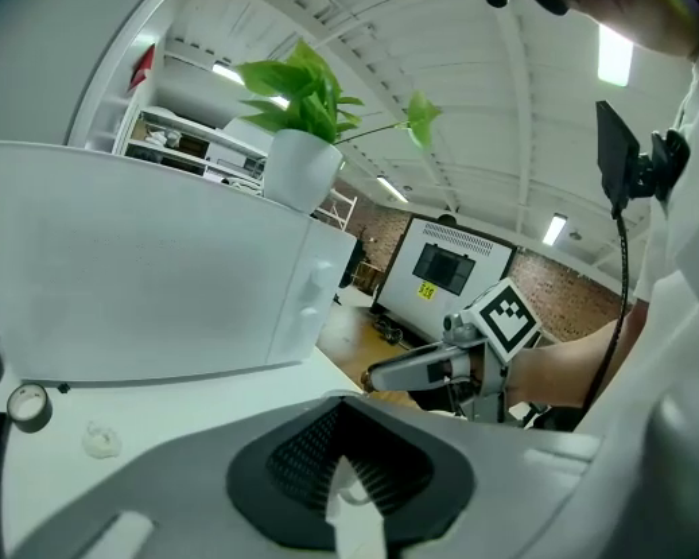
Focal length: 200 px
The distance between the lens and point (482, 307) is 0.19 meters.
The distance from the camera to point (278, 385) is 0.29 meters.
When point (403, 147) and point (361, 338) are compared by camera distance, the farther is point (403, 147).
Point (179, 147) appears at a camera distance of 2.79 meters.
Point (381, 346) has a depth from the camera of 0.65 meters.
